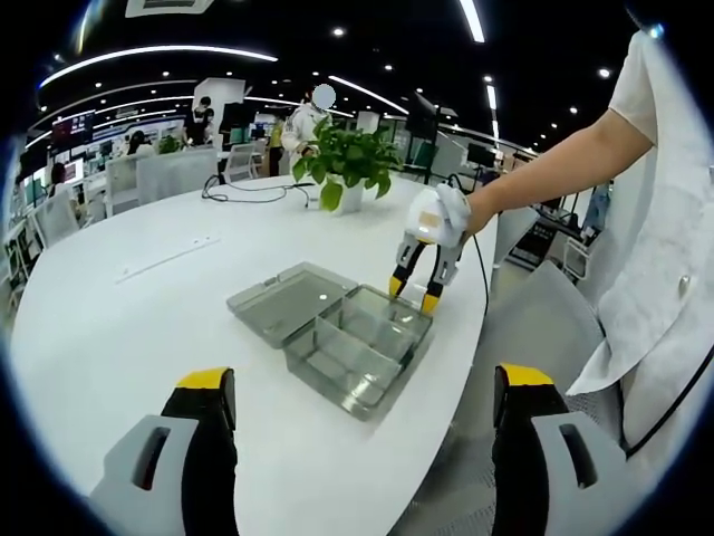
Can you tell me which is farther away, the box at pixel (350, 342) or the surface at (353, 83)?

I'd go with the surface at (353, 83).

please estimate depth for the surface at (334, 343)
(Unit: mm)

The surface at (334, 343) sits about 261 mm away.

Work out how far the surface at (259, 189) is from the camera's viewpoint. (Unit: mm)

The surface at (259, 189) sits about 937 mm away.

